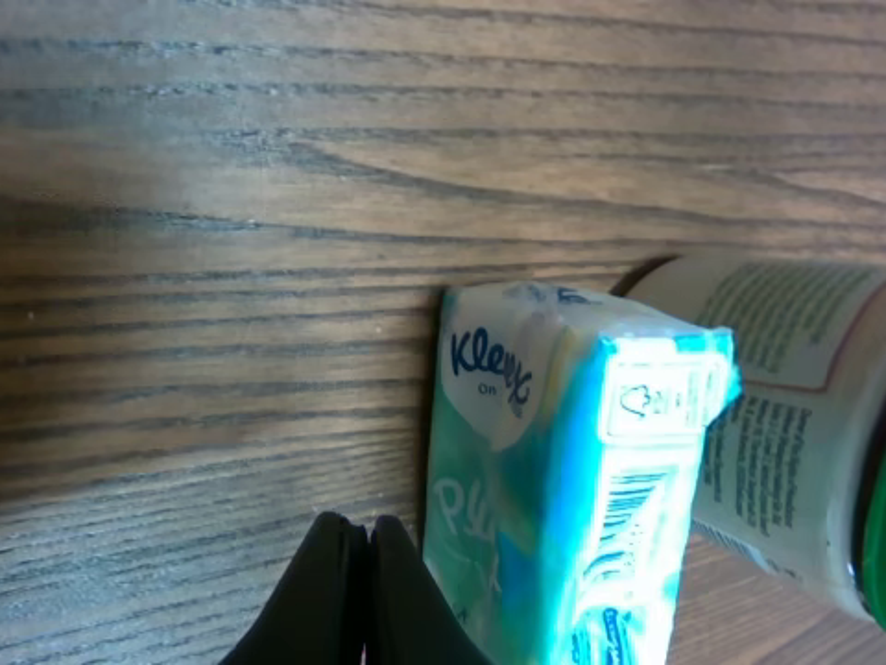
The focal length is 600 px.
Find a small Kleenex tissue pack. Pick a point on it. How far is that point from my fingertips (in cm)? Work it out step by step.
Where the fingertips would meet: at (350, 546), depth ≈ 9.5 cm
Small Kleenex tissue pack: at (586, 385), depth ≈ 8.4 cm
Ahead = object depth - fingertip depth = 8.4 - 9.5 = -1.1 cm
Right of the fingertips ≈ 3.3 cm
Down from the fingertips ≈ -2.6 cm
Distance = √(ahead² + right² + down²) = √((-1.1)² + 3.3² + (-2.6)²) = 4.3 cm
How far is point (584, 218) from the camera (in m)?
0.139
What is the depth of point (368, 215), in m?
0.116
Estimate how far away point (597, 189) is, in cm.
13.9
